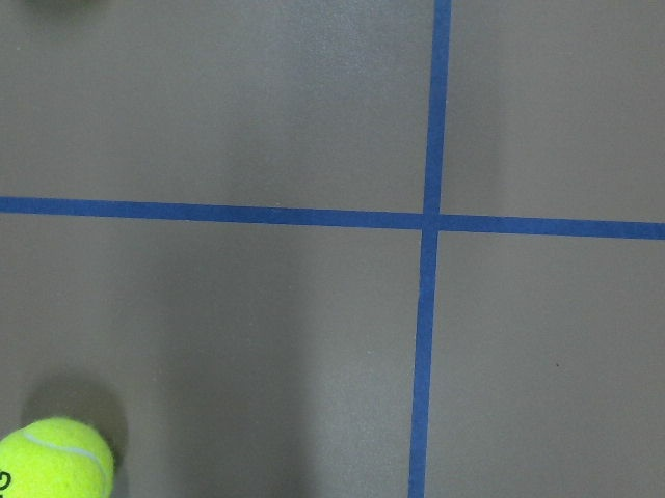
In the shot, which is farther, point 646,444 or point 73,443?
point 646,444

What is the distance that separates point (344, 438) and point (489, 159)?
194 mm

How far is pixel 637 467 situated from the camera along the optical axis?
29.7 cm

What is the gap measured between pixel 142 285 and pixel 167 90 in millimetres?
121

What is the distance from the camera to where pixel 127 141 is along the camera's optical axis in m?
0.294

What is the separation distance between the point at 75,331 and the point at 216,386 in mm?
95

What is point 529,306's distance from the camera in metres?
0.294

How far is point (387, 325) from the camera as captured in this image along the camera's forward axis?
0.972 ft

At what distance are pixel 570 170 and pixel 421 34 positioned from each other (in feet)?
0.400

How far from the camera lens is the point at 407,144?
0.291 m

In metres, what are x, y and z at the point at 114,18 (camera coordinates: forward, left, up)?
(0.291, 0.133, 0.140)

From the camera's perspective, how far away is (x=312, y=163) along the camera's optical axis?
293mm

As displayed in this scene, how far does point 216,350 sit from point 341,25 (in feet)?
0.699

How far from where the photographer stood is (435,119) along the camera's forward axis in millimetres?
290

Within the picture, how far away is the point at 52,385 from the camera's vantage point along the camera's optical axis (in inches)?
11.90

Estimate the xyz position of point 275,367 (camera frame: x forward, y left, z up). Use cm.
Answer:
(29.9, 3.5, -7.5)

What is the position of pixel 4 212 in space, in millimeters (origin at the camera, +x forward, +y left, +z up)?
(298, 205, 22)

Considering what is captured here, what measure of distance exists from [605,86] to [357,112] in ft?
0.488

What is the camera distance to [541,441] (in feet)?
0.976

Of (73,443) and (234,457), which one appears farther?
(234,457)
